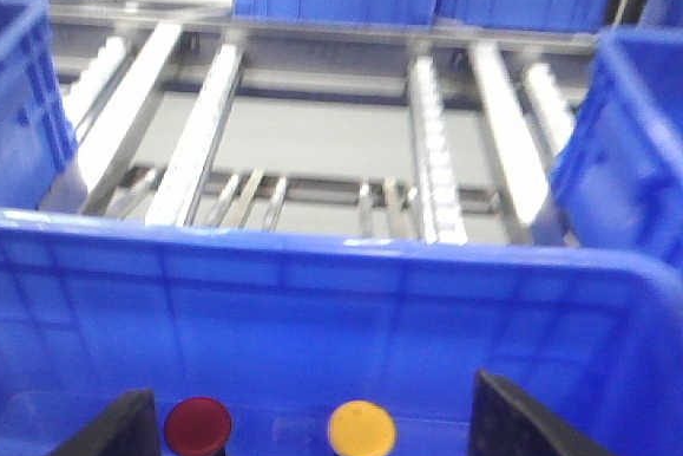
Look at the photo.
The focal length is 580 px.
Q1. how far forward along the gripper's pointing direction is the matching blue crate at (618, 170) relative to the finger tips
Report lengths in cm. Number only.
A1. 36.4

Q2. how much to move the arm left or right and up or down so it lines up with the small round yellow-orange button cap
Report lengths in cm.
A2. 3.1 right, then 13.1 down

Q3. L/R offset to the matching blue crate at (618, 170) from the tips, in cm?
A3. 25.3 right

Q4. Can you tell how far the small round yellow-orange button cap is from the camera, in cm? Number only.
A4. 33.0

